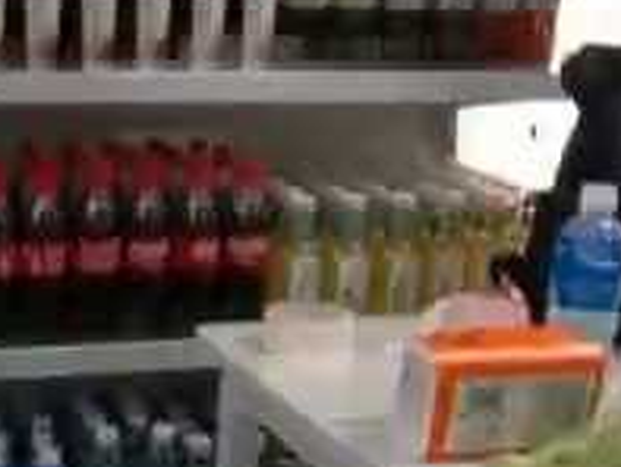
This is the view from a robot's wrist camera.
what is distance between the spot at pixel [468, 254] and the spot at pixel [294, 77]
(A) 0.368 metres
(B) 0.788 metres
A
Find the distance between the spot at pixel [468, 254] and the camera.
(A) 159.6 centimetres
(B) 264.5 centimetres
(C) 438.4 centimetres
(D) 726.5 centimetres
A
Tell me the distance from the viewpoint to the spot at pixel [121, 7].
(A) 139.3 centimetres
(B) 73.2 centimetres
A
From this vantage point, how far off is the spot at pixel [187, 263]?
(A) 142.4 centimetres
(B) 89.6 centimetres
A
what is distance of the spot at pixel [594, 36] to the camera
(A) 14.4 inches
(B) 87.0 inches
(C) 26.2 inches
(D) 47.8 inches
B
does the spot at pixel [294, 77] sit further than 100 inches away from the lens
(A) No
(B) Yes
A
